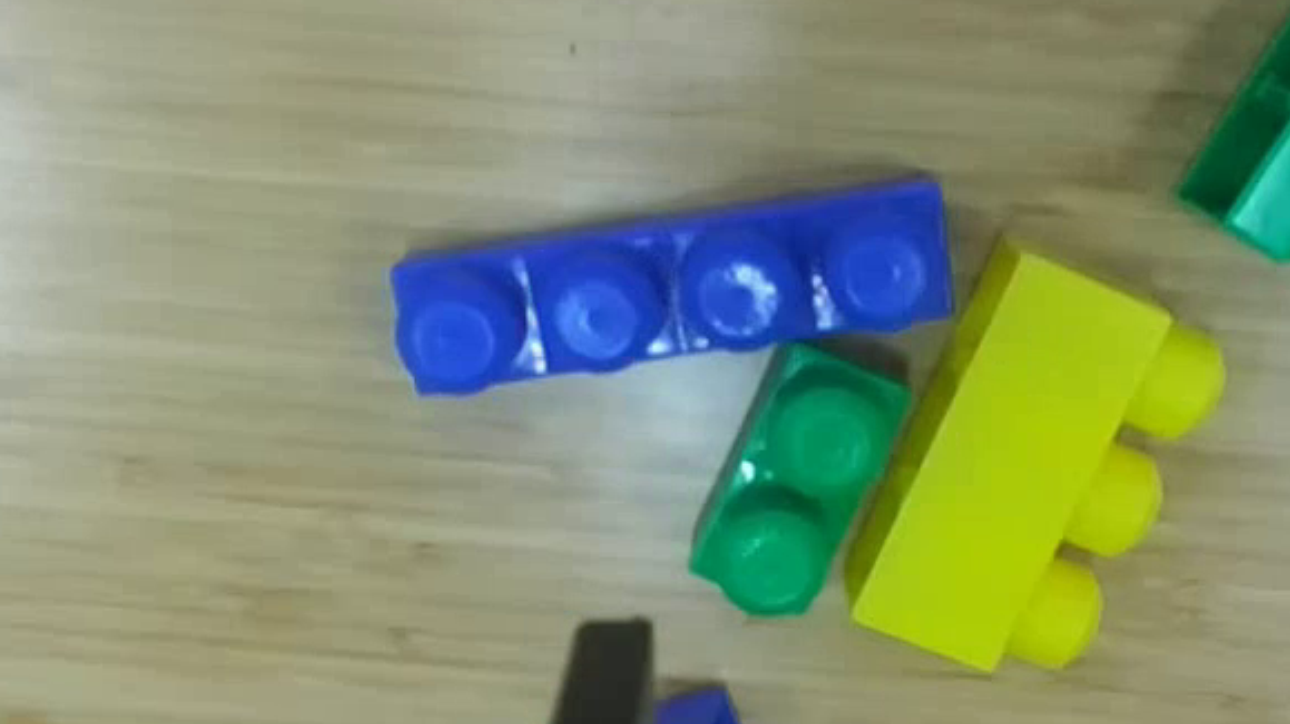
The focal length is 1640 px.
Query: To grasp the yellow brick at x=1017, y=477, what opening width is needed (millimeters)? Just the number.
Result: 61
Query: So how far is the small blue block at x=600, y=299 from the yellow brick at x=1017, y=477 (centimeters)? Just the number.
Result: 10.3
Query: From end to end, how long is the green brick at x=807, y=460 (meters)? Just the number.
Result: 0.062
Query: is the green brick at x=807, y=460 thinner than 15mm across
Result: no
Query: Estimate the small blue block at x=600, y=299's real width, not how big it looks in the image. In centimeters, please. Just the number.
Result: 3.1
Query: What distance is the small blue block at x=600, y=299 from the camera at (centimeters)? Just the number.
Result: 36.0
